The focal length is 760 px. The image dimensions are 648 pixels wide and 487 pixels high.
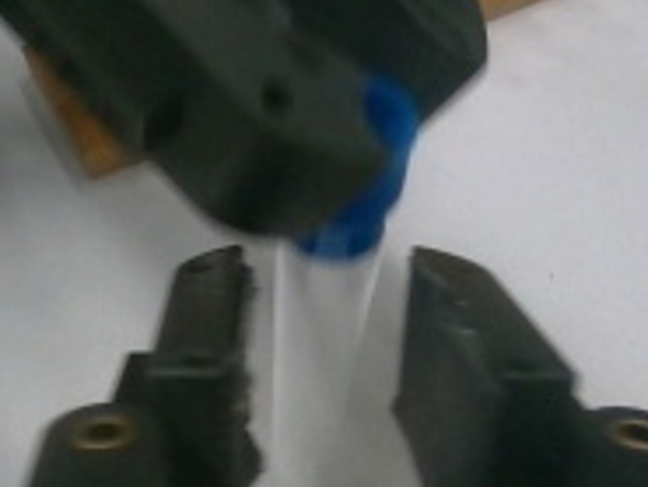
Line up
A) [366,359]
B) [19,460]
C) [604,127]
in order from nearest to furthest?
[19,460]
[366,359]
[604,127]

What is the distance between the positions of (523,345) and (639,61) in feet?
0.910

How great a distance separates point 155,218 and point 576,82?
0.176m

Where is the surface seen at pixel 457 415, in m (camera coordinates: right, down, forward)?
(0.015, 0.019, 0.087)

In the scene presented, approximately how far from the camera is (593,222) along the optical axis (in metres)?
0.273

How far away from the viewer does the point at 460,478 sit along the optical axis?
86 mm

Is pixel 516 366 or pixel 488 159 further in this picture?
pixel 488 159

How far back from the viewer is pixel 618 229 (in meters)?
0.272

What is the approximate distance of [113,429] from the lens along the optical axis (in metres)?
0.072

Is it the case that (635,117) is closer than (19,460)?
No

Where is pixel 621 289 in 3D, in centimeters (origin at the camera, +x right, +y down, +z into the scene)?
(9.6, 1.5, 25.7)

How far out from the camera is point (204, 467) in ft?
0.255

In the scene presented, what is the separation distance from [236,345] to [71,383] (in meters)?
0.156

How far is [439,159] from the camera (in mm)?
287

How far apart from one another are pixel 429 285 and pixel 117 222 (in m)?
0.179

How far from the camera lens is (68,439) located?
2.72 inches

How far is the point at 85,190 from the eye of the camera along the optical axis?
0.268 meters

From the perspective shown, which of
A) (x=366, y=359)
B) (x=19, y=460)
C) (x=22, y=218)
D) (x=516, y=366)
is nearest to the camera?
(x=516, y=366)

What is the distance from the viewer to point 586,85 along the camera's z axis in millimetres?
316

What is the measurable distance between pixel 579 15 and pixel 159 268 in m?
0.216

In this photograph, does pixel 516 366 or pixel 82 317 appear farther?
pixel 82 317

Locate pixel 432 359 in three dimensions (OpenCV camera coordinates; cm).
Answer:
(1.3, 1.5, 9.7)
